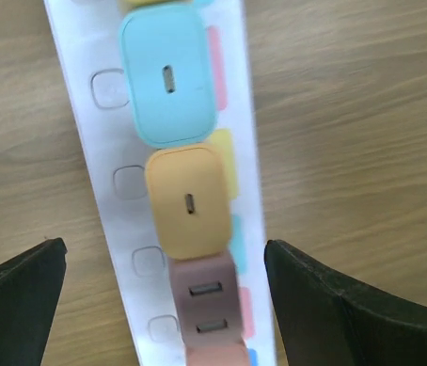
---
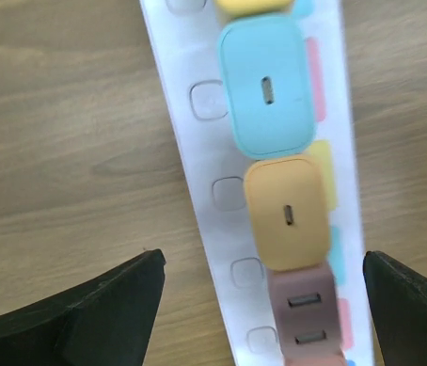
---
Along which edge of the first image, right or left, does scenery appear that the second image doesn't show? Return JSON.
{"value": "right"}

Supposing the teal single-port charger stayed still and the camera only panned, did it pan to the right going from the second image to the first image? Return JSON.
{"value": "yes"}

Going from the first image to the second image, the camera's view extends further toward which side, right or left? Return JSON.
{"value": "left"}

